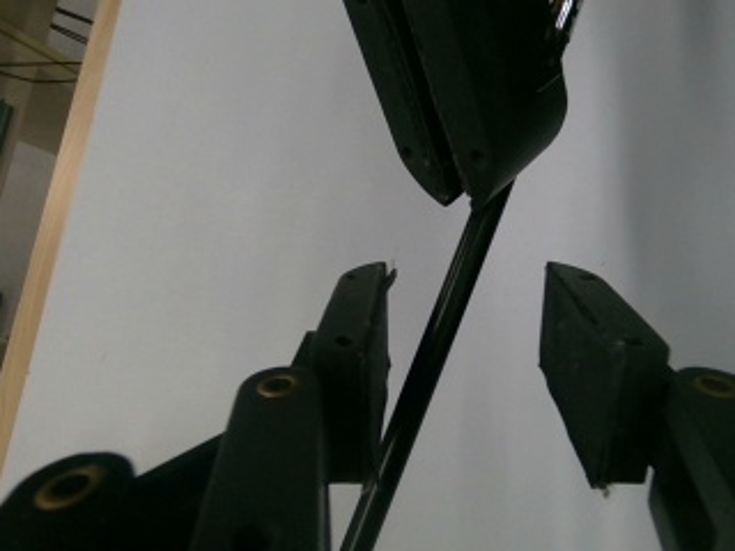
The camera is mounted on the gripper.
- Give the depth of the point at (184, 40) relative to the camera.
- 37.3 cm
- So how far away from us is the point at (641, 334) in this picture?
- 7.0 cm
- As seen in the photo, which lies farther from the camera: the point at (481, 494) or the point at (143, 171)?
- The point at (143, 171)
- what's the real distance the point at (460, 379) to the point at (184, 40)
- 32.6 cm
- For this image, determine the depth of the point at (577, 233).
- 17.5 cm
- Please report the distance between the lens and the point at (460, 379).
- 18.8 cm
